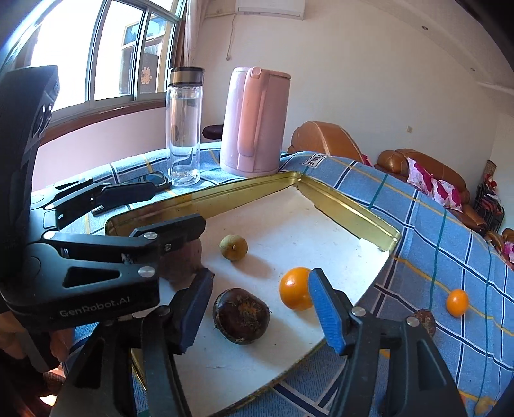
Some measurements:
If the image were displayed upside down on a monitor, which of the dark brown chestnut-like fruit @ <241, 316> or the pink kettle would a viewer see further down the screen? Format: JSON
Answer:
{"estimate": "the pink kettle"}
Suppose you skip the pink kettle except when it is nearer the camera than the orange @ <295, 296>. Do you skip the pink kettle? Format: JSON
Answer:
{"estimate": "yes"}
